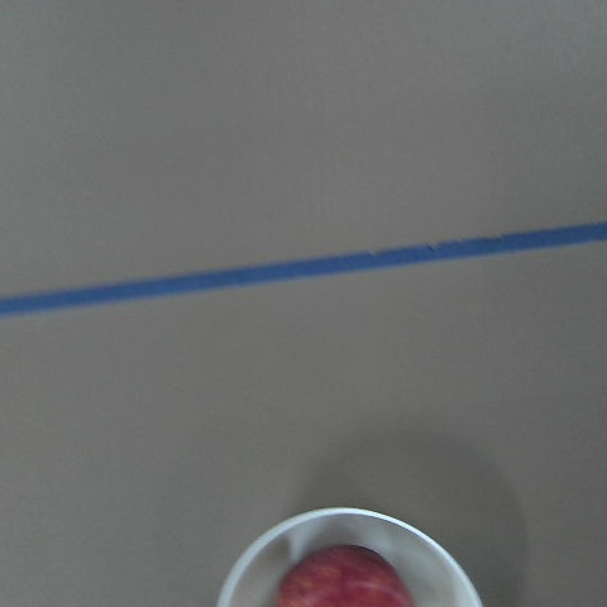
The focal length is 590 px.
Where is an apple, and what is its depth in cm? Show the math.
Position in the image: (337, 576)
Edges: (285, 576), (397, 576)
Span in pixels = 397 - 285 = 112 px
True span ≈ 5.4 cm
Distance from the camera = focal length · true span / span in pixels = 590 · 5.4 / 112 = 28.4 cm
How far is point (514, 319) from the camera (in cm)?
31.3
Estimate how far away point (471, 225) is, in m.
0.317
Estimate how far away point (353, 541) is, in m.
0.294
